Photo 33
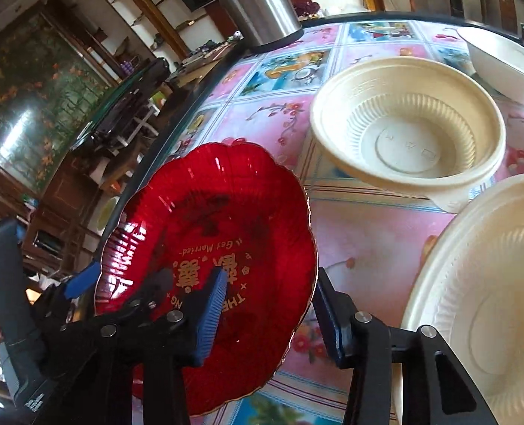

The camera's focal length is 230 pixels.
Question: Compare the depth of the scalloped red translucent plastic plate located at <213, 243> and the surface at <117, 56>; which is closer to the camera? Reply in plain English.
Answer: Checking the scalloped red translucent plastic plate located at <213, 243> against the surface at <117, 56>, the one with less depth is the scalloped red translucent plastic plate located at <213, 243>.

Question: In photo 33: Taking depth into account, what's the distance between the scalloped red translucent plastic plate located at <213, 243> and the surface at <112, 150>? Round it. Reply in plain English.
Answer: The estimated distance from the surface at <112, 150> to the scalloped red translucent plastic plate located at <213, 243> is 2.18m.

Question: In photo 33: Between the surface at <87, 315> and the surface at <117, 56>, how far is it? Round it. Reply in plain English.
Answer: The Euclidean distance from the surface at <117, 56> to the surface at <87, 315> measures 3.51m.

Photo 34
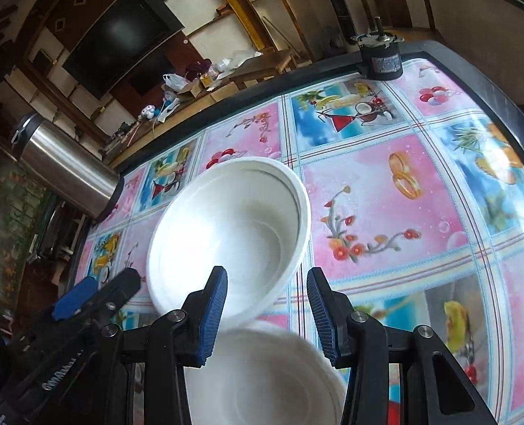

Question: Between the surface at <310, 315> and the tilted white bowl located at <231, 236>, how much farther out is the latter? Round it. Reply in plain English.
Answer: The tilted white bowl located at <231, 236> sits deeper in the scene than the surface at <310, 315>, by 0.07m.

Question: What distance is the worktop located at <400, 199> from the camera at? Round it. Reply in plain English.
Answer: The camera is separated from the worktop located at <400, 199> by 0.17m.

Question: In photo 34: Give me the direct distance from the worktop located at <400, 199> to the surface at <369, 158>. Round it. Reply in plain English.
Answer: The estimated distance from the surface at <369, 158> to the worktop located at <400, 199> is 0.05m.

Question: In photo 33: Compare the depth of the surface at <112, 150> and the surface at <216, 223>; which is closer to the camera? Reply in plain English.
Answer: In the depth comparison of the surface at <112, 150> and the surface at <216, 223>, the closer one is the surface at <216, 223>.

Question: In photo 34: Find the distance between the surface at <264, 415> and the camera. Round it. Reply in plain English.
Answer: Measured from the camera, the surface at <264, 415> is 0.12m away.

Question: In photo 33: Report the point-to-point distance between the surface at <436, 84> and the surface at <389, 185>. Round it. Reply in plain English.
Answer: Between the surface at <436, 84> and the surface at <389, 185>, the distance is 0.13m.

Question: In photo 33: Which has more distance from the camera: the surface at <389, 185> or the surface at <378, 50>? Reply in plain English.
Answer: In terms of distance to the camera, between the surface at <378, 50> and the surface at <389, 185> the larger belongs to the surface at <378, 50>.

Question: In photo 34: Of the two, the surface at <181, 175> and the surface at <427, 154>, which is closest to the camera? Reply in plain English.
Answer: The nearer to the camera, of the surface at <181, 175> and the surface at <427, 154>, is the surface at <427, 154>.

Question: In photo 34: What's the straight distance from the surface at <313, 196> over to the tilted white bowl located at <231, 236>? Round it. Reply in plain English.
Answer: The tilted white bowl located at <231, 236> lies at a distance from the surface at <313, 196> of about 0.09m.

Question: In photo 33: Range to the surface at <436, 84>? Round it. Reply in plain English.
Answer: The picture puts the surface at <436, 84> at a depth of 0.13m.

